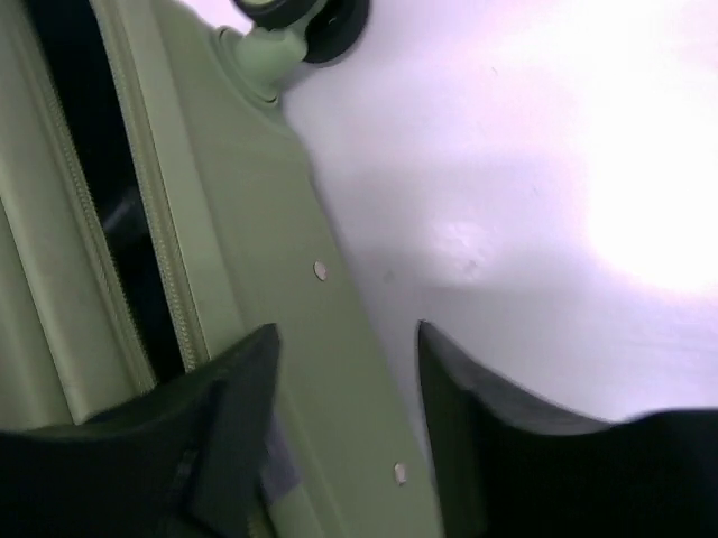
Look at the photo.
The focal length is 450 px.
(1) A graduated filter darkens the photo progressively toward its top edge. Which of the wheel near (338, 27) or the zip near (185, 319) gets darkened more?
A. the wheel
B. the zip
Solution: A. the wheel
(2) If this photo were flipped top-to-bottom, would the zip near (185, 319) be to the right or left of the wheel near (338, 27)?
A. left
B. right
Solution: A. left
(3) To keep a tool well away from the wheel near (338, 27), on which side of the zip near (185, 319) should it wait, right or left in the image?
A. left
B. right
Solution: A. left
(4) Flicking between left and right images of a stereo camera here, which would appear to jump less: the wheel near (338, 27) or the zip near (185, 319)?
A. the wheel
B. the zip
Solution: A. the wheel
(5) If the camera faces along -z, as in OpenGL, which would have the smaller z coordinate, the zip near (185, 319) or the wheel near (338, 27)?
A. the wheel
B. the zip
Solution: A. the wheel
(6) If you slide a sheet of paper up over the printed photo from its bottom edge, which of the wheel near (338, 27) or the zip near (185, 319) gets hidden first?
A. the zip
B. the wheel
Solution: A. the zip
